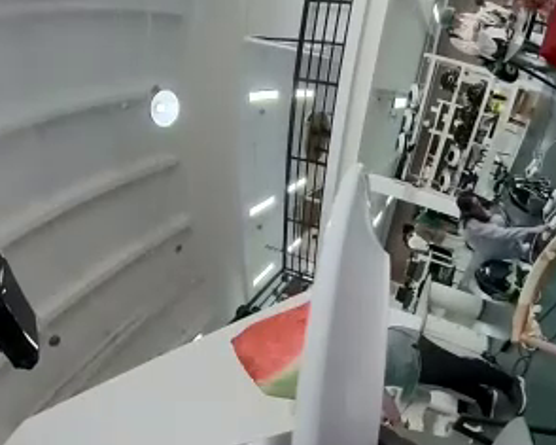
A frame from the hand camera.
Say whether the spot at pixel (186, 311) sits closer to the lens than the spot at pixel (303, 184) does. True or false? False
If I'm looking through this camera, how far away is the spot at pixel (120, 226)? Approx. 17.9 feet
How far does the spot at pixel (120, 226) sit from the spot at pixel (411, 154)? Approx. 17.3 feet
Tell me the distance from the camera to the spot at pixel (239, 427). Approx. 6.7 feet
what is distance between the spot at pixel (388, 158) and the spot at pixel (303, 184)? Approx. 5.6 feet
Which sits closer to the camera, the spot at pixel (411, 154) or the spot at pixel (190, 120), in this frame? The spot at pixel (411, 154)
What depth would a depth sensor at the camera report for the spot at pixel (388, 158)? Approx. 17.0 feet
